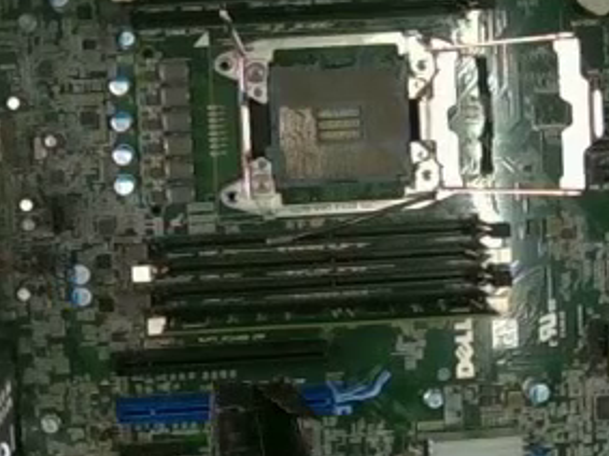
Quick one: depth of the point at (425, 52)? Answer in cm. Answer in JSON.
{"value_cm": 35.9}
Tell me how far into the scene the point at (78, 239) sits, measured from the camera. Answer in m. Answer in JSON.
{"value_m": 0.352}
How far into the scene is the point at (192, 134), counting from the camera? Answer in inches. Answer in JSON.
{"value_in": 13.9}
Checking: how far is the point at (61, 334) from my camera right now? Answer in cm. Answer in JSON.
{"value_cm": 35.6}
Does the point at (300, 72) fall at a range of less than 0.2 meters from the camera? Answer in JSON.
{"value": false}
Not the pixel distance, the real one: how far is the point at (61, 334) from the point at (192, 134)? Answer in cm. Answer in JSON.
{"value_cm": 10.2}
